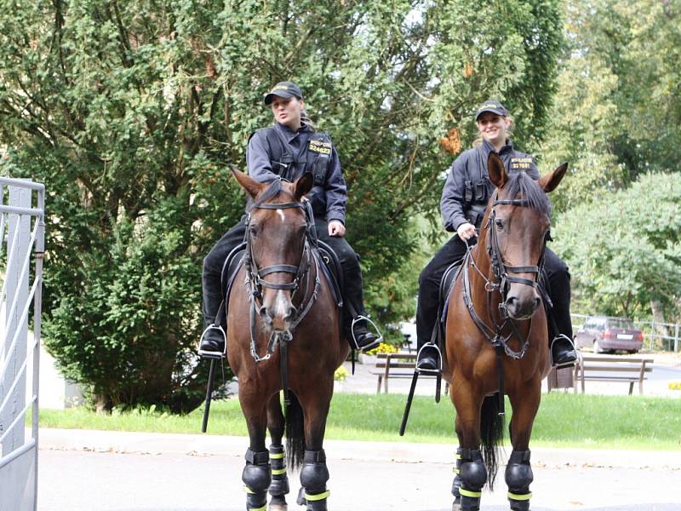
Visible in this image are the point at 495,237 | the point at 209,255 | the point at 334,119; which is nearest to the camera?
the point at 495,237

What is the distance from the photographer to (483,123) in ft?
49.2

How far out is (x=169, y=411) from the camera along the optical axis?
90.4 feet

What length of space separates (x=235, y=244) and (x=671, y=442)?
11.2 meters

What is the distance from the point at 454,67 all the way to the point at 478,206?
9747 mm

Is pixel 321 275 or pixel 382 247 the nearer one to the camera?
pixel 321 275

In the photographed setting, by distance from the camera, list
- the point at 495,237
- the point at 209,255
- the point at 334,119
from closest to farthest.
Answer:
the point at 495,237 < the point at 209,255 < the point at 334,119

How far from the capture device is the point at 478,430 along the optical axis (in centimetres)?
1345

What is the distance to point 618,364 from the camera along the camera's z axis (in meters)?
61.5

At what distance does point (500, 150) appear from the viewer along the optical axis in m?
15.0

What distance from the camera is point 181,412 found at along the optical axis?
28141mm

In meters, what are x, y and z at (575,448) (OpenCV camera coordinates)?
(2.73, 2.24, 22.53)

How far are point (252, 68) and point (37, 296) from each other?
1303 centimetres

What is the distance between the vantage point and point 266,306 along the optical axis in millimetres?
11633

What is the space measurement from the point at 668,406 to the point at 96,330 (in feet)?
39.5

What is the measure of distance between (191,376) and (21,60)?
523 centimetres

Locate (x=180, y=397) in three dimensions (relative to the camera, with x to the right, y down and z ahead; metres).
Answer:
(-2.32, 2.05, 28.11)

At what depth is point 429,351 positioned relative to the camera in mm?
14992

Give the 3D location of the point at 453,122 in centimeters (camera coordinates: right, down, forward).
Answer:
(148, -175, 2548)

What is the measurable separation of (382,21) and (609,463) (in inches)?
257

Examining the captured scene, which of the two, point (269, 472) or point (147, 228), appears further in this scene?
point (147, 228)

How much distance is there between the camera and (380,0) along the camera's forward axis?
2467cm
